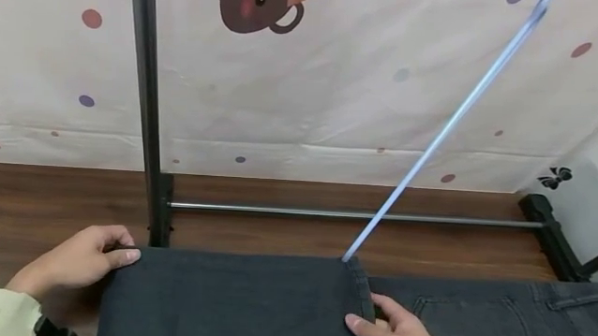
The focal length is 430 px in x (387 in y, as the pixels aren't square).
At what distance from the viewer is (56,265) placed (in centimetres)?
40.4

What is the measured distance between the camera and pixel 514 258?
69.1cm

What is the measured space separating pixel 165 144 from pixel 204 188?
0.098 meters

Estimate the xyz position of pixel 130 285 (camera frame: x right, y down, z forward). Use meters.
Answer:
(-0.195, 0.152, 0.469)

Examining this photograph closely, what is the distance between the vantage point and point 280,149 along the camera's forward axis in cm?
65.2

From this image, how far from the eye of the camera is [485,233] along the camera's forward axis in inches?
28.65

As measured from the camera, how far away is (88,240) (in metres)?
0.445

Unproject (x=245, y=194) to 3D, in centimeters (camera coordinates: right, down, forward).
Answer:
(-8.3, 4.5, 67.3)

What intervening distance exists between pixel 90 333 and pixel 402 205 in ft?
1.813

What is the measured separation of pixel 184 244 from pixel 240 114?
212mm

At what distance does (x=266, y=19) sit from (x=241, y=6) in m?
0.032

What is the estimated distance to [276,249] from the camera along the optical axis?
60.3cm

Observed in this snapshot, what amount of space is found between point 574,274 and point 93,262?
24.73 inches

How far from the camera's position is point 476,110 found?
631 mm

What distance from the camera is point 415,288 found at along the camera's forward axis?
60.0cm

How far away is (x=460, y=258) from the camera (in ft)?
2.230

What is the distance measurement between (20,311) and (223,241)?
0.289m

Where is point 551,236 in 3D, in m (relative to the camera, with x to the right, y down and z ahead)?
(0.352, 0.113, 0.711)
